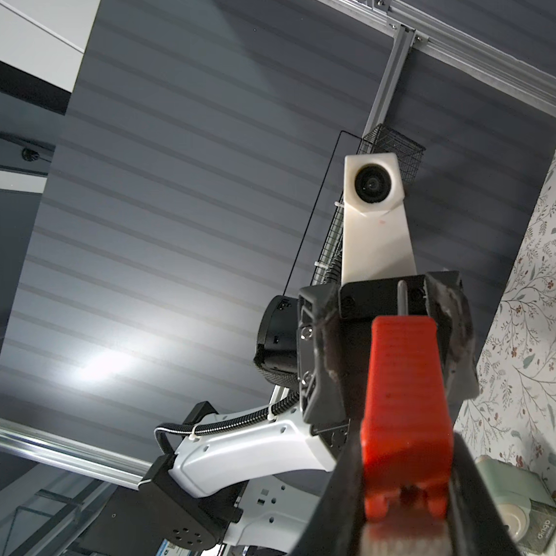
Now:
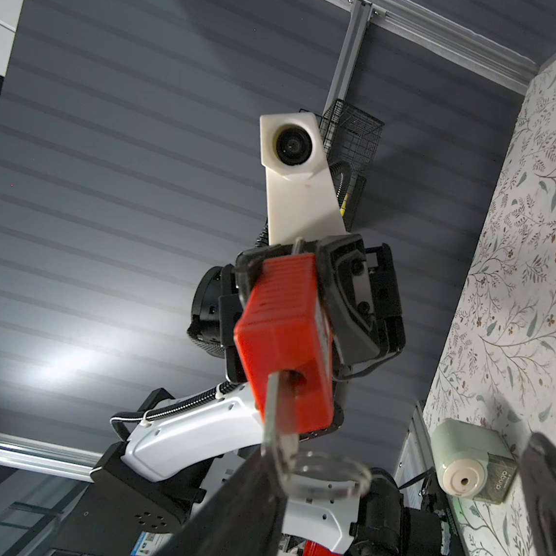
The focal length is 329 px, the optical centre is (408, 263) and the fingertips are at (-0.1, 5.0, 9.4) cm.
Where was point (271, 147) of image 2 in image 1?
[353, 185]
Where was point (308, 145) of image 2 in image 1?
[387, 184]
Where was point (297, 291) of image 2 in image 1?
[427, 381]
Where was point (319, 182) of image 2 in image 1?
[393, 218]
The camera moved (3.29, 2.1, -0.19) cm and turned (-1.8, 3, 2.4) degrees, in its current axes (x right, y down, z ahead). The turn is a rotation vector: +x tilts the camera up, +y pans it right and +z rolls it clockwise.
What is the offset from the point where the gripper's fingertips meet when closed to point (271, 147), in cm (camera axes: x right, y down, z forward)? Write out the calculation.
In image 1: (353, 185)
Lens distortion: small
Corrected for the turn = (353, 185) rotated by (1.8, -3, -2.4) degrees = (331, 176)
Parallax in x = 331 - 271 = 60 px
Pixels from centre = 331 - 408 = -77 px
Depth = (focal length * move right - pixels from centre * move ahead) / parallax = (329 * 3.29 - (-77) * (-0.19)) / 60 = (1082.41 - 14.63) / 60 = 1067.78 / 60 = 17.8 cm
Right of the camera ≈ -7.4 cm
Down from the camera ≈ -5.9 cm
Offset = (right, down, depth) - fingertips = (-7.4, -5.9, 17.8) - (-0.1, 5.0, 9.4) = (-7.3, -10.9, 8.4) cm
Would closing now pinch that exact spot? no
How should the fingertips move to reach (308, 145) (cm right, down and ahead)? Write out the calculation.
In image 1: (387, 184)
Lens distortion: small
Corrected for the turn = (387, 184) rotated by (1.8, -3, -2.4) degrees = (366, 174)
Parallax in x = 366 - 308 = 58 px
Pixels from centre = 366 - 408 = -42 px
Depth = (focal length * move right - pixels from centre * move ahead) / parallax = (329 * 3.29 - (-42) * (-0.19)) / 58 = (1082.41 - 7.98) / 58 = 1074.43 / 58 = 18.5 cm
Right of the camera ≈ -5.6 cm
Down from the camera ≈ -6.2 cm
Offset = (right, down, depth) - fingertips = (-5.6, -6.2, 18.5) - (-0.1, 5.0, 9.4) = (-5.5, -11.2, 9.1) cm
Would closing now pinch that exact spot? no
